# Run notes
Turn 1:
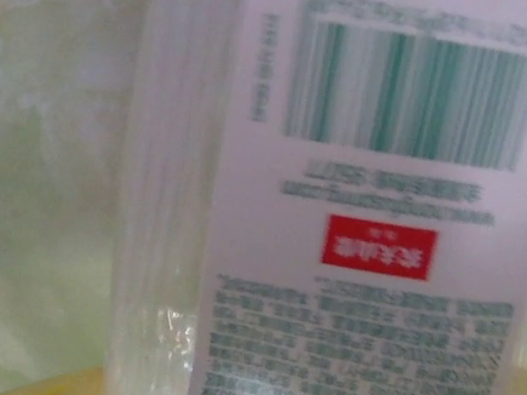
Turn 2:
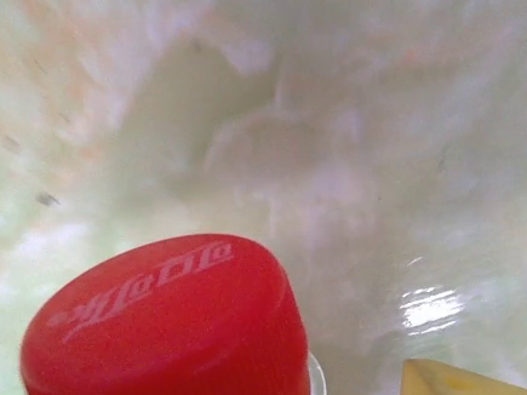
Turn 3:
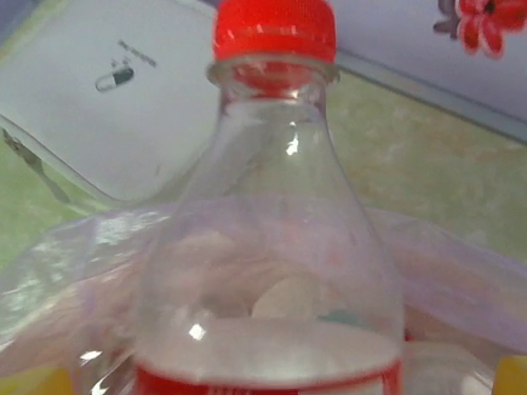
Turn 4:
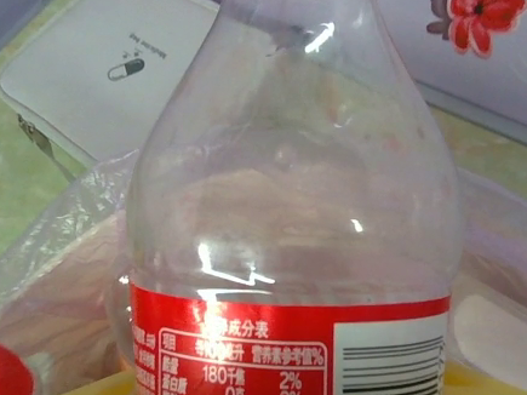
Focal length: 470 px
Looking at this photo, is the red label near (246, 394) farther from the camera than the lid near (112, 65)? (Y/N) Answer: N
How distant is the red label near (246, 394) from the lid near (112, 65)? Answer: 19.4 inches
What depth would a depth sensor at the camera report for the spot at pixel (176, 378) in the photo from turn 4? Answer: 2.4 inches
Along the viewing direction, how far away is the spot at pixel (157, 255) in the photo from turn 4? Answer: 2.6 inches
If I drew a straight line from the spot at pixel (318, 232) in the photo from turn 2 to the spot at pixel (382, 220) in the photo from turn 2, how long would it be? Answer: 0.7 inches
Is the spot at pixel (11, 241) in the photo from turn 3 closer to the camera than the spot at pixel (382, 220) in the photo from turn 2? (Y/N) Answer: N
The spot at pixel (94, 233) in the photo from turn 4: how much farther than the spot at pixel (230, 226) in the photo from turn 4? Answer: 4.7 inches
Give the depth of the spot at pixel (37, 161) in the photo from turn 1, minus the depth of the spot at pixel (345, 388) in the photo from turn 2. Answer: -1.2 inches
